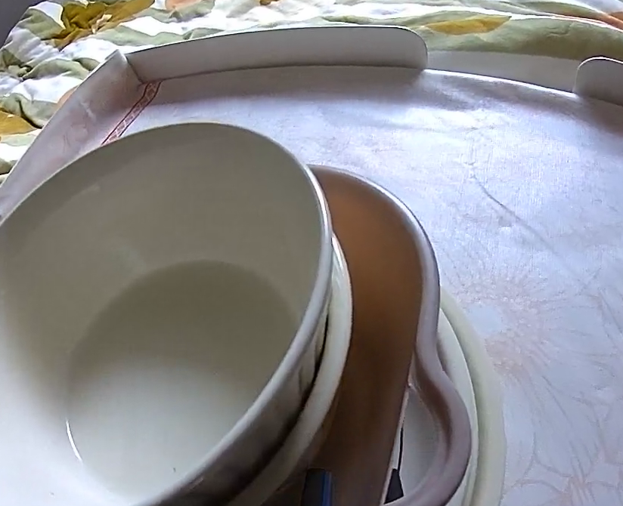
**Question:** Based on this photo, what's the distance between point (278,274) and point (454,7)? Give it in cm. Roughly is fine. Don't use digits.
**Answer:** Eighty-five centimetres

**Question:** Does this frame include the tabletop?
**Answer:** Yes

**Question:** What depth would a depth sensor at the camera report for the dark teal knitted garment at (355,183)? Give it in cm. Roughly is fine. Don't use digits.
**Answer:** No dark teal knitted garment visible

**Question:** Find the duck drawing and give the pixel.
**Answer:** Can't see any duck drawing

